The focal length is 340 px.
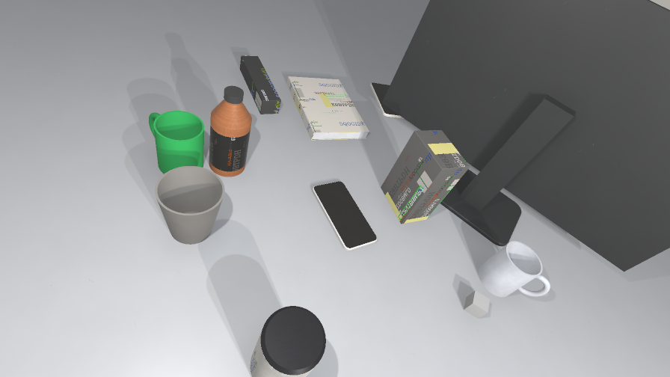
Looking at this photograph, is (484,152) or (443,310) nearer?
(443,310)

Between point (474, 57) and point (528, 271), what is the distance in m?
0.413

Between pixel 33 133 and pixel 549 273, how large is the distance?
100.9 centimetres

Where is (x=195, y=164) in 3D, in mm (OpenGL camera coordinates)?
(-244, 42, -598)

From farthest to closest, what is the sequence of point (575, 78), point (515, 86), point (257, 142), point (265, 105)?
point (265, 105) > point (257, 142) > point (515, 86) > point (575, 78)

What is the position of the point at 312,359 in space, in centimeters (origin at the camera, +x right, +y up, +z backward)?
(-2.4, -18.5, -37.1)

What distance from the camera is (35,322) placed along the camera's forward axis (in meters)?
0.412

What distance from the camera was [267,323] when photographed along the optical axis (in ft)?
1.255

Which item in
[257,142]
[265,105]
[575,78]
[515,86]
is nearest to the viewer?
[575,78]

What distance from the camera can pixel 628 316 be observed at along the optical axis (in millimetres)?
709

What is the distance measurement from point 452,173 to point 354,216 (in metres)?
0.194

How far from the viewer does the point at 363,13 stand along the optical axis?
1.379m

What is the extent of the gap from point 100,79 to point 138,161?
24.6 cm

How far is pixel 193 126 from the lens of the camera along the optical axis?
60.6cm

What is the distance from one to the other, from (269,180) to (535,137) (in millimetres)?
504

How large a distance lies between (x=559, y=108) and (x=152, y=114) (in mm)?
696

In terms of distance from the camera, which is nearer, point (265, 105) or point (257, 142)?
point (257, 142)

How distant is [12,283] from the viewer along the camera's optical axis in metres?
0.430

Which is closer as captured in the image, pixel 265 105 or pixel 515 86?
pixel 515 86

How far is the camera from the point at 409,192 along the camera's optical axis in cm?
65.6

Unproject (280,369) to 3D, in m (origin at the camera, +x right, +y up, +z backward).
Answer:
(-0.057, -0.188, -0.357)

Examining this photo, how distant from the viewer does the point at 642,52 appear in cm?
51.4

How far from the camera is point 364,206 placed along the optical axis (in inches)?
27.29
